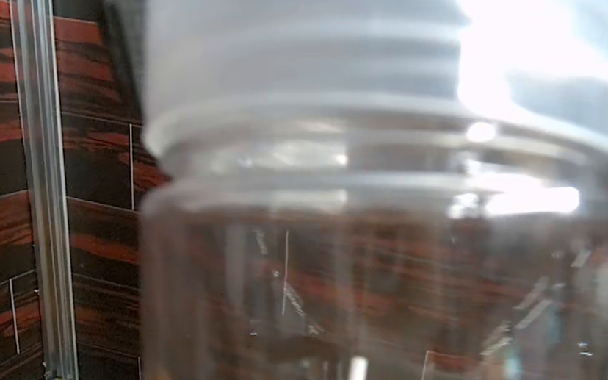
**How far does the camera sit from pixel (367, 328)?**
about 62 millimetres

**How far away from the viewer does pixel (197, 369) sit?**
about 69 millimetres

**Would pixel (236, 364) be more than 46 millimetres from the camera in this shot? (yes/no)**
yes

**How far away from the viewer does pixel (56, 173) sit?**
about 769 millimetres

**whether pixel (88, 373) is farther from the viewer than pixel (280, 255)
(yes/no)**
yes

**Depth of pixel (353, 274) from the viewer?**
about 62 millimetres

